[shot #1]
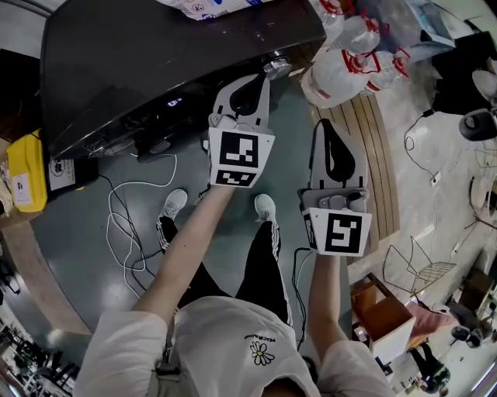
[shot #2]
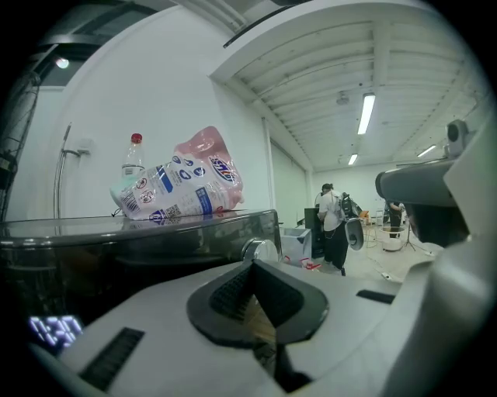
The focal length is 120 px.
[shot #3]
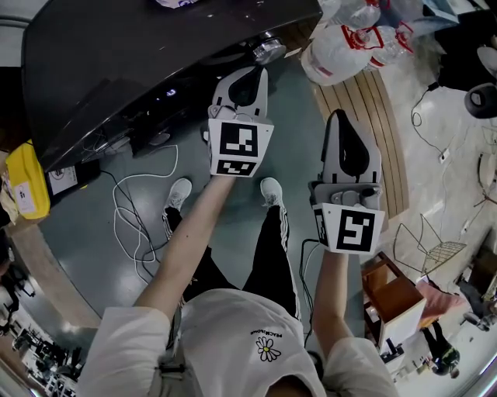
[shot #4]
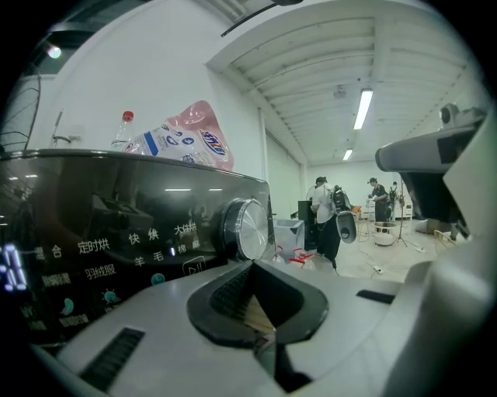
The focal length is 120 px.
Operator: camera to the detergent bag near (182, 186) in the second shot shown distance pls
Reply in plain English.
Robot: Estimated at 16 cm.
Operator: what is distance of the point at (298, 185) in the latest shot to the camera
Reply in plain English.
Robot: Roughly 432 cm.
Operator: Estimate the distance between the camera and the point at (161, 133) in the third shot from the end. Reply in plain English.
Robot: Estimated at 64 cm.
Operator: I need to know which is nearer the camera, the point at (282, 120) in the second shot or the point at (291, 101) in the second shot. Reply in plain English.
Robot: The point at (291, 101) in the second shot.
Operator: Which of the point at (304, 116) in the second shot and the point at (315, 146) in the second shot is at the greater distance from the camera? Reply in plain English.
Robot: The point at (315, 146) in the second shot, it's more distant.
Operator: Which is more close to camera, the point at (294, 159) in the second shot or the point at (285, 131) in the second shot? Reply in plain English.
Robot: the point at (285, 131) in the second shot
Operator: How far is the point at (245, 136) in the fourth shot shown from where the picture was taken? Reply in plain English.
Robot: I'd estimate 142 cm.
